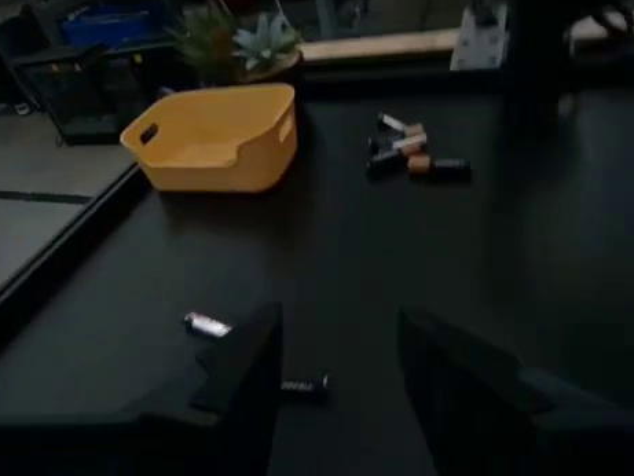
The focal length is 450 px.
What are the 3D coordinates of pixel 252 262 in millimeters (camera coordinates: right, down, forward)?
(-48, 18, 329)

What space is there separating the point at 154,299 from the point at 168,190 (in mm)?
148

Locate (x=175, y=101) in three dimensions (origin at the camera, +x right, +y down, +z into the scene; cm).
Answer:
(-14.6, -14.0, 45.2)

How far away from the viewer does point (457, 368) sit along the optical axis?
0.244 feet

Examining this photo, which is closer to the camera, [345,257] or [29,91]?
[345,257]

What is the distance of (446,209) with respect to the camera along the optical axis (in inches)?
13.09

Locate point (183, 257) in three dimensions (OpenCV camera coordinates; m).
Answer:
(-0.106, 0.016, 0.347)

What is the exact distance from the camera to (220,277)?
32.3 centimetres

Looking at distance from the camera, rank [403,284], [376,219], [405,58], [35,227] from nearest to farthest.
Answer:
[403,284]
[376,219]
[405,58]
[35,227]

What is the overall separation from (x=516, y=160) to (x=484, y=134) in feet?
0.160

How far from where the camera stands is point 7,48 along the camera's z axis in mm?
2981

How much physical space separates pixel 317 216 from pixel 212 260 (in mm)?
89

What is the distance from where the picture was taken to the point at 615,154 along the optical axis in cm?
34.4

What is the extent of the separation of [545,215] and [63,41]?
3.345m

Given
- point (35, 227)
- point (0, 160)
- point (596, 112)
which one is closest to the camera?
point (596, 112)

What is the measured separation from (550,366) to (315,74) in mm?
432

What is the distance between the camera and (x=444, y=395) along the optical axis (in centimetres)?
8.0

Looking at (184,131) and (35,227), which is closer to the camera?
(184,131)

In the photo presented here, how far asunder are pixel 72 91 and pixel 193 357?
273.9cm

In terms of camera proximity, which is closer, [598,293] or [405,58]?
[598,293]

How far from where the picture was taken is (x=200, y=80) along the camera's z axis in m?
0.468

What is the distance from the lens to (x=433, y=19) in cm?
284.9

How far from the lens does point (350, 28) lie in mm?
3051
